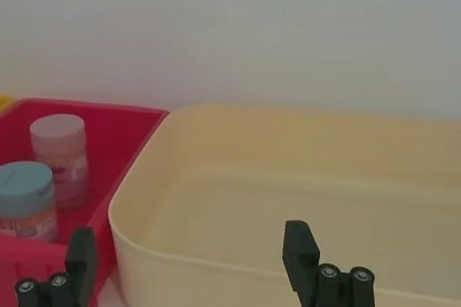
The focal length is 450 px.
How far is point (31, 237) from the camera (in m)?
0.326
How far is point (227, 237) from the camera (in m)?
0.399
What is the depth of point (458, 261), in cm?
36.9
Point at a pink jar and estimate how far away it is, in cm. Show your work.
Location: (57, 135)
Endpoints: (56, 114), (65, 208)
Size in the image = √((65 − 56)² + (208 − 114)²) = 94 px
Actual size ≈ 8.9 cm
Depth = focal length × actual size / size in the image = 450 × 8.9 / 94 = 42.6 cm
